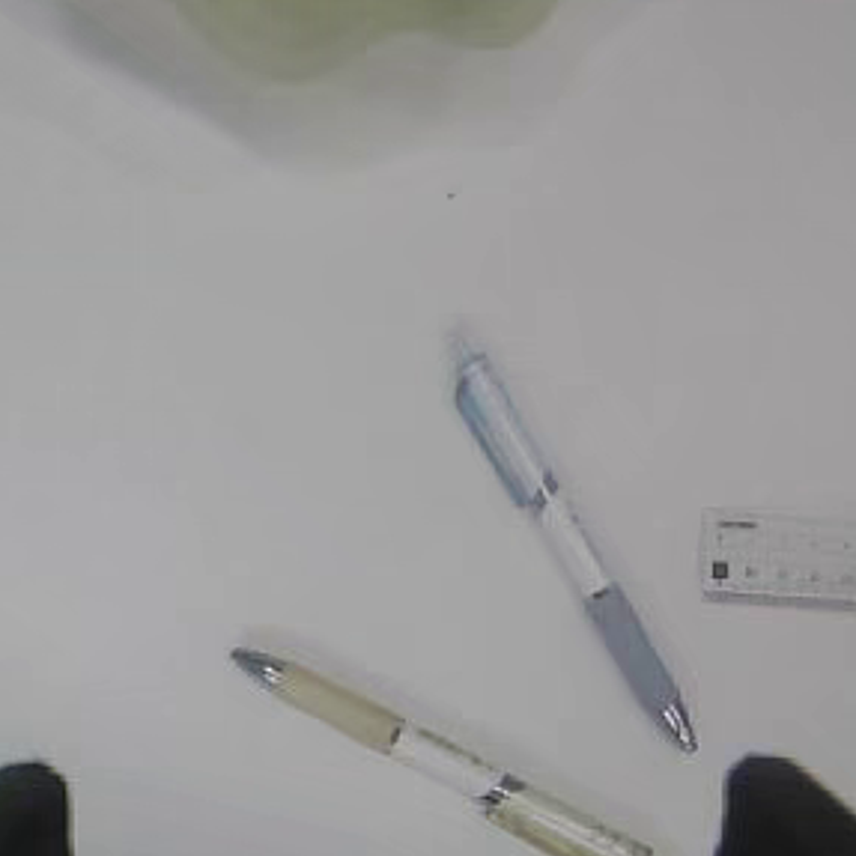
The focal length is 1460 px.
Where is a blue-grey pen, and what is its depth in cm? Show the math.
Pixel: (481, 401)
Opposite edges: (454, 351), (685, 751)
Span in the image = sqrt((685 - 454)^2 + (751 - 351)^2) = 462 px
Physical span ≈ 14.5 cm
Depth = focal length * physical span / span in the image = 1460 * 14.5 / 462 = 45.8 cm
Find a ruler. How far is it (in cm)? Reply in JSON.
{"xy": [756, 556], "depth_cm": 47.2}
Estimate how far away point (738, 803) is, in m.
0.113
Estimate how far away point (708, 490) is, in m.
0.475
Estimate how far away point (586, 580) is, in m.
0.460
